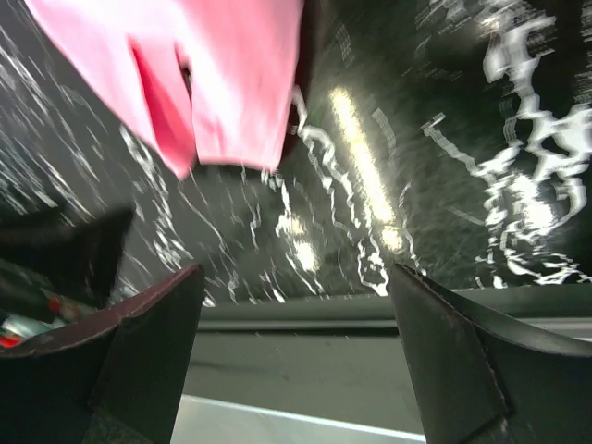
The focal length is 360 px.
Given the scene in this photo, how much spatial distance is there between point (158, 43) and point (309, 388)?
13.93 inches

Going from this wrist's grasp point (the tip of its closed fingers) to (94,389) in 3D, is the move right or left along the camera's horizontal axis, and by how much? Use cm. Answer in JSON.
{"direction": "left", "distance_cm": 3.9}

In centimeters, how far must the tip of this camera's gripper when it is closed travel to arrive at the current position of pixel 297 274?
17.5

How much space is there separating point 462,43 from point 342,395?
0.328 m

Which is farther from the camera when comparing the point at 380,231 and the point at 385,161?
the point at 380,231

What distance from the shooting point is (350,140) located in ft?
0.791

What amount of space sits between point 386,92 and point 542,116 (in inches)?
3.29

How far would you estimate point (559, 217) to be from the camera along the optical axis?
0.675 feet

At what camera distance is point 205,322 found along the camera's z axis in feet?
1.418

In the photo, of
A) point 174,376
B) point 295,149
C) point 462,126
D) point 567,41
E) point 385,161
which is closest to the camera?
point 174,376

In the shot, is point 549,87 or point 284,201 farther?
point 284,201

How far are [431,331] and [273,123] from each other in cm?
19.5

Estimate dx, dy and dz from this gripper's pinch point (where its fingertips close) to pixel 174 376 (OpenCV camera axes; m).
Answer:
(-0.039, 0.029, -0.033)

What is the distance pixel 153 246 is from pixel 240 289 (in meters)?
0.117

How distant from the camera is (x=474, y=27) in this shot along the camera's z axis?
182mm

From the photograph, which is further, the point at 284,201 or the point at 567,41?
the point at 284,201

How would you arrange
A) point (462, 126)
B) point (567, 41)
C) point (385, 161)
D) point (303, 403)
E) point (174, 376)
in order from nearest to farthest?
point (174, 376) → point (567, 41) → point (462, 126) → point (385, 161) → point (303, 403)

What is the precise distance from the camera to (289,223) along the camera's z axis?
29.9cm

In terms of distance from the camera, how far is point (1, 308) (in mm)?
218

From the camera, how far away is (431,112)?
21.0cm

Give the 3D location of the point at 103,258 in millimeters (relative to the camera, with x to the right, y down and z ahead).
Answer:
(-140, 23, 256)

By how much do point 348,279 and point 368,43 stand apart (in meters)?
0.176

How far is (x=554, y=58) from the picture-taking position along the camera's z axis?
0.174 metres

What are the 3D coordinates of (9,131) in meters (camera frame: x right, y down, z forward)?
(-0.347, -0.113, 0.428)

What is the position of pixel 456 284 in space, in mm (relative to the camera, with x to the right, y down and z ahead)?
(111, 41, 256)

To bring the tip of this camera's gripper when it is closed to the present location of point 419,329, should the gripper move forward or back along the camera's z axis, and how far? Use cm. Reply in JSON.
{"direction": "back", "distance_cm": 3.4}

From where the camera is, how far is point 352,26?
0.208 meters
